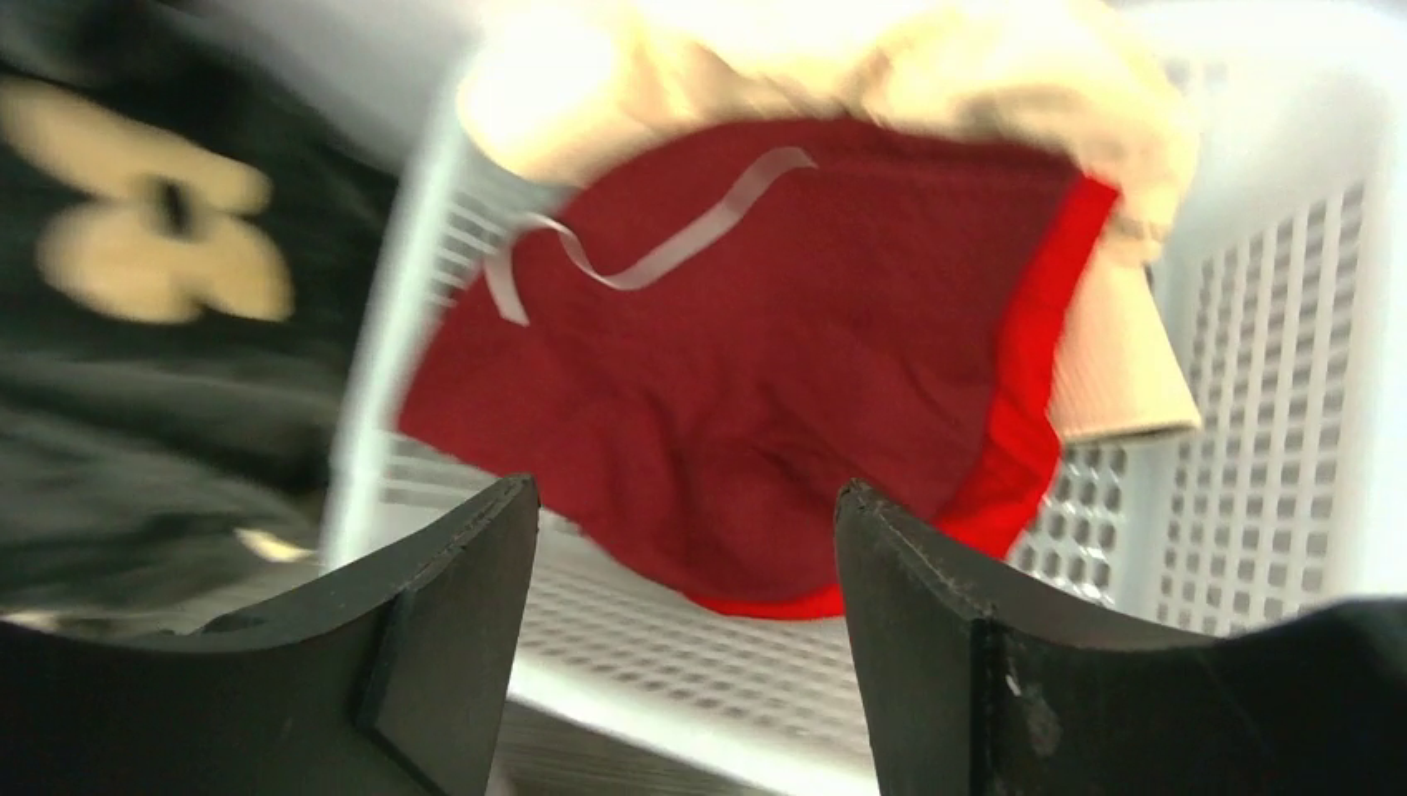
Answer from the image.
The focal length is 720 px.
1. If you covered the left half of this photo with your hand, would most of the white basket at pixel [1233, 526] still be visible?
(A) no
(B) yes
B
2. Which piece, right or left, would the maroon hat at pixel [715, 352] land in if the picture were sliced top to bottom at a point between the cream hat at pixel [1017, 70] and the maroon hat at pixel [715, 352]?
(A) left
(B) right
A
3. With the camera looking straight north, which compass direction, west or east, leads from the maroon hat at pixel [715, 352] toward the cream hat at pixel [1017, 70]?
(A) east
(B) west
A
